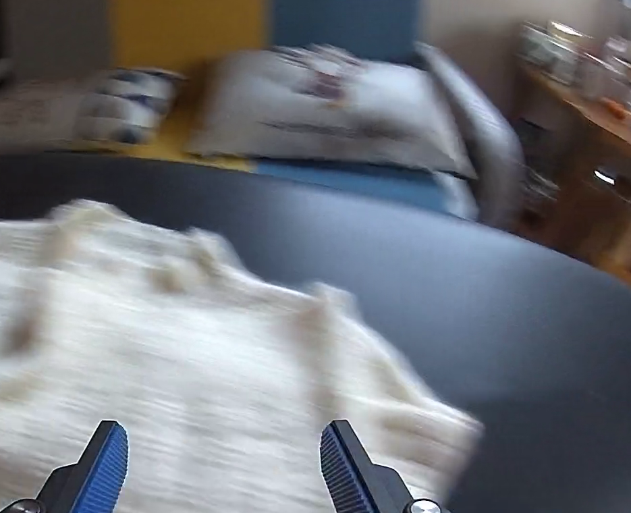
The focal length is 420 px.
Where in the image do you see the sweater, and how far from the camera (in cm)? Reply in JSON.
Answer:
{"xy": [127, 358], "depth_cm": 21.4}

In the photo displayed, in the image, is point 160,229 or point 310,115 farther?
point 310,115

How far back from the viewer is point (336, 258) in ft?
1.114

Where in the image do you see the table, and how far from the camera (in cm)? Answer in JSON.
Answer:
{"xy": [532, 345], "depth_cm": 30.8}

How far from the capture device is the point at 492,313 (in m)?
0.325

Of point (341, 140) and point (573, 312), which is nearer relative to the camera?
point (573, 312)

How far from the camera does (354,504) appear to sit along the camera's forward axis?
0.260 ft

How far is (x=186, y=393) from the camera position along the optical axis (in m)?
0.205

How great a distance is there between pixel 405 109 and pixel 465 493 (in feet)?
2.386

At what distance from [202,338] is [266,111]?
0.628m

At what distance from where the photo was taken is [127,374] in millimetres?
205

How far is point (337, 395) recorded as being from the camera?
0.222 metres

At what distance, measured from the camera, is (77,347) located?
0.694ft

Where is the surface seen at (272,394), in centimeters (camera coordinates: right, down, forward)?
(-2.2, 7.4, 21.5)

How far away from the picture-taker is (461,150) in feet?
2.682

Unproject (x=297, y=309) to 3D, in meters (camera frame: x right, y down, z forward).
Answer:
(-0.011, 0.034, 0.267)

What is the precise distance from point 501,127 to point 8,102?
1.032m

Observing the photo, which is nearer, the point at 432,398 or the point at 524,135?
the point at 432,398

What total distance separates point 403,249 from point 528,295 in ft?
0.421
